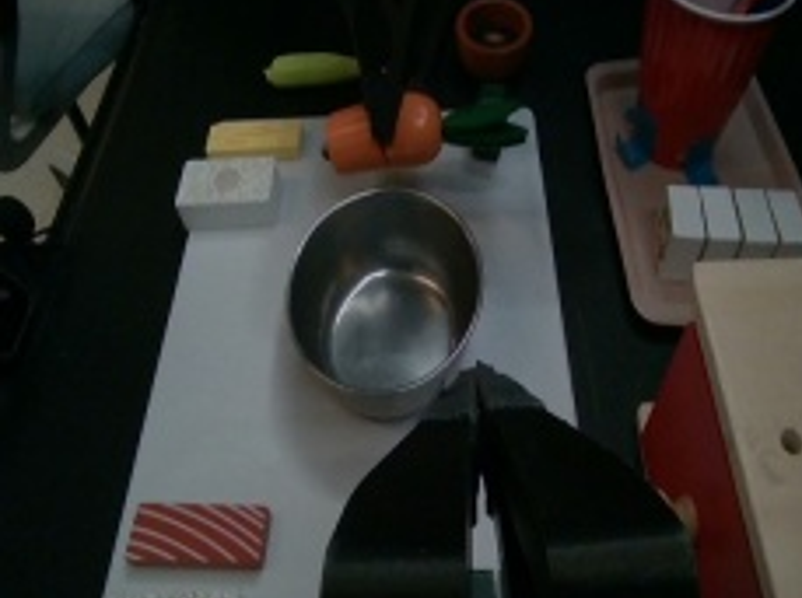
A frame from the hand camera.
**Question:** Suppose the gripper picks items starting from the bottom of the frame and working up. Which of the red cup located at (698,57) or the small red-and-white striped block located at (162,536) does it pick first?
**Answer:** the small red-and-white striped block

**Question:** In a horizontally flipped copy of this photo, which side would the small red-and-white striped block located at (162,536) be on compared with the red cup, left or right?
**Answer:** right

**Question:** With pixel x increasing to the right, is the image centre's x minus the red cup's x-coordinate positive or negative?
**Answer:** negative

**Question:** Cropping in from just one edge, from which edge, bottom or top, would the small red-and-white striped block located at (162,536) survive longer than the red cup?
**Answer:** top

